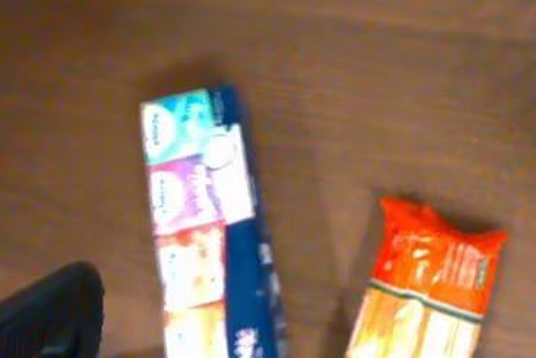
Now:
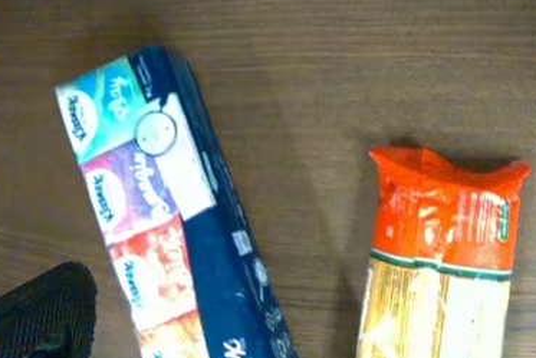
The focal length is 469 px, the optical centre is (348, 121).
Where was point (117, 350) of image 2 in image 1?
[133, 334]
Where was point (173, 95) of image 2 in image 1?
[236, 125]
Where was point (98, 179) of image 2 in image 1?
[162, 180]
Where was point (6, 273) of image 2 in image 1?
[51, 251]
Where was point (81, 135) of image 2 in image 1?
[156, 143]
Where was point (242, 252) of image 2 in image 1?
[264, 262]
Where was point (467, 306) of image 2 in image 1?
[442, 338]
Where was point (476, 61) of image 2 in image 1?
[476, 144]
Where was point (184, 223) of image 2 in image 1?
[227, 227]
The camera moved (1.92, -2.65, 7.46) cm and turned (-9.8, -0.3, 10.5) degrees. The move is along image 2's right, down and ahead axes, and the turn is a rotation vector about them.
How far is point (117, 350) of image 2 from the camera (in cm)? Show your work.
Same point in image 1: (133, 334)
Lens distortion: small
Without the rotation = (133, 334) rotated by (9.8, 0.3, -10.5) degrees = (182, 276)
Disparity in y = 276 - 350 = -74 px
Pixels from centre = 276 - 121 = 155 px
Depth = (focal length × move down - pixels from centre × move ahead) / disparity = (469 × (-2.65) - 155 × 7.46) / (-74) = (-1242.85 - 1156.3) / (-74) = -2399.15 / (-74) = 32.4 cm
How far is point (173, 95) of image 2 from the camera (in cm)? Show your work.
Same point in image 1: (236, 125)
Lens distortion: small
Without the rotation = (236, 125) rotated by (9.8, 0.3, -10.5) degrees = (233, 65)
Disparity in x = 233 - 173 = 60 px
Pixels from centre = 233 - 348 = -115 px
Depth = (focal length × move right - pixels from centre × move ahead) / disparity = (469 × 1.92 - (-115) × 7.46) / 60 = (900.48 - (-857.9)) / 60 = 1758.38 / 60 = 29.3 cm
